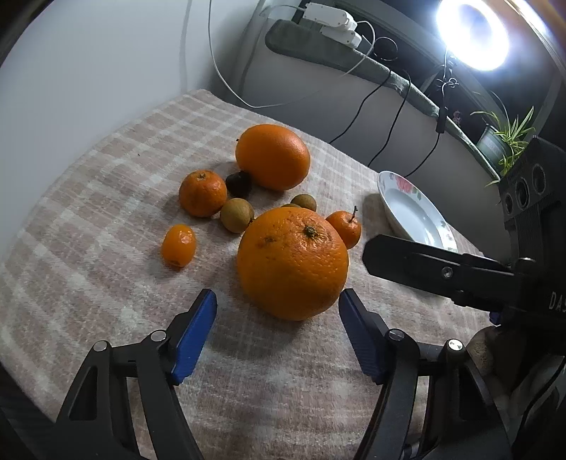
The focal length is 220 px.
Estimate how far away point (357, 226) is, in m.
0.190
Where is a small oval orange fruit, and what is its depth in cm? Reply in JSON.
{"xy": [178, 245], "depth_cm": 12.6}
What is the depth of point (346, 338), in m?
0.147
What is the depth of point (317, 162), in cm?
29.3
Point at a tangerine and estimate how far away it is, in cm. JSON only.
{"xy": [202, 193], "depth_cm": 15.1}
